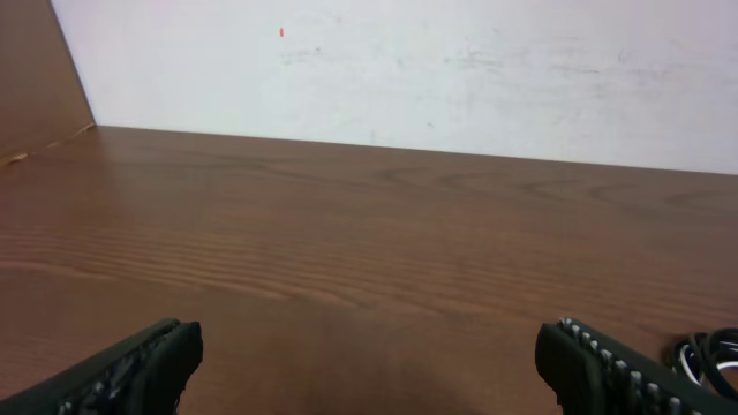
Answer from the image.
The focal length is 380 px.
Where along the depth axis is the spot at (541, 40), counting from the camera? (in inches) 20.3 in.
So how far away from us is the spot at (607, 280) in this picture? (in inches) 14.4 in.
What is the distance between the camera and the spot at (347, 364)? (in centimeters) 27.6 cm.
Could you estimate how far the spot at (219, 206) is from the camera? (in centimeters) 45.0 cm.
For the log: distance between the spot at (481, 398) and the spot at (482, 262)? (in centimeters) 15.1 cm.
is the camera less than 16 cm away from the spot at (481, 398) No.
